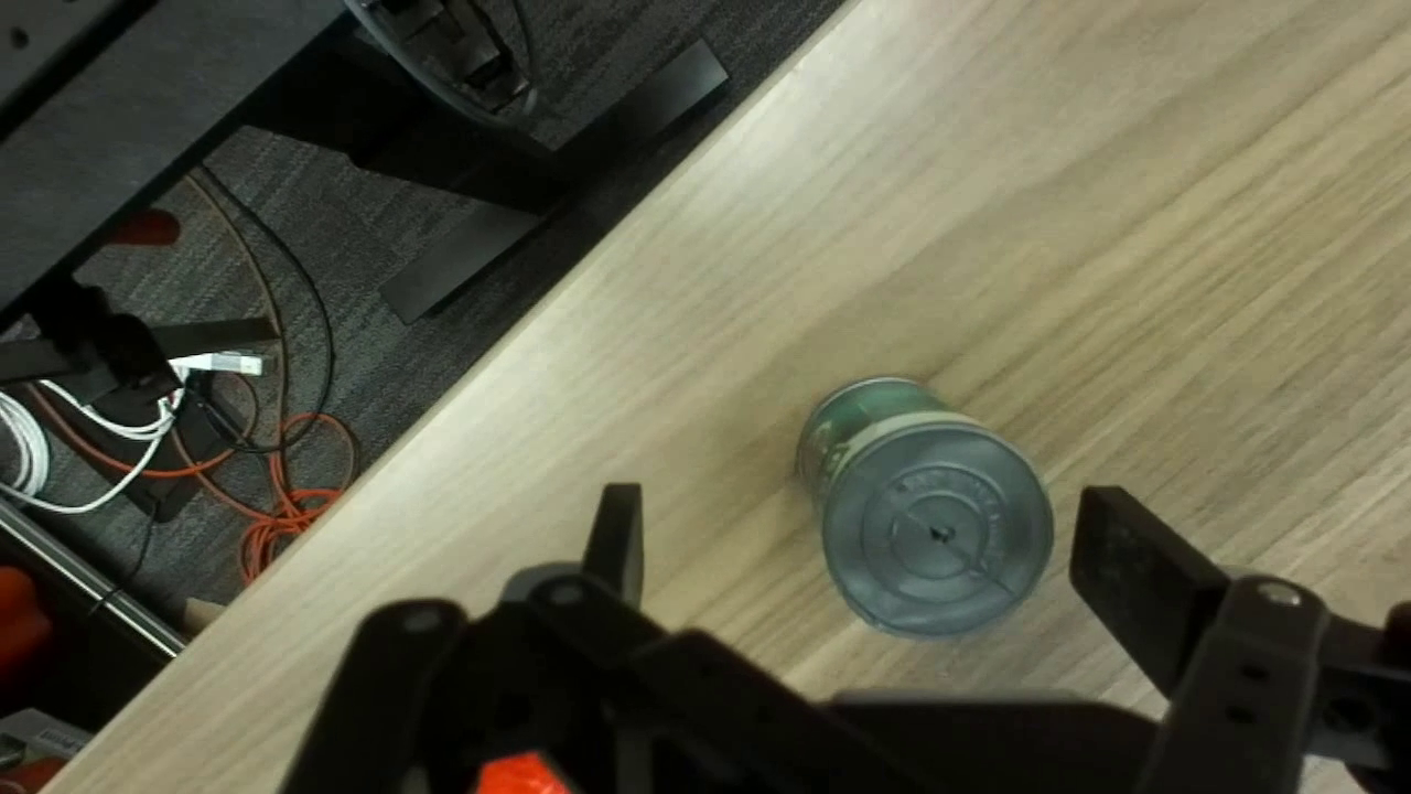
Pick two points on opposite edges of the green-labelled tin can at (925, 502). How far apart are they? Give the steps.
Actual span ≈ 4.3 cm
Opposite edges: (822, 534), (1033, 469)
Span in pixels = sqrt((1033 - 822)^2 + (534 - 469)^2) = 221 px
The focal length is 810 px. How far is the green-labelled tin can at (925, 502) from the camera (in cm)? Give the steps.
Depth = focal length * actual span / span in pixels = 810 * 4.3 / 221 = 15.8 cm
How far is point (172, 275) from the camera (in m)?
1.32
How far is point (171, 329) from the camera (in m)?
0.43
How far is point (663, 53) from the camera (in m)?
1.22
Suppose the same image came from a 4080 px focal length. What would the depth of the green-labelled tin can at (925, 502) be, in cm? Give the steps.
Depth = focal length * actual span / span in pixels = 4080 * 4.3 / 221 = 79.4 cm
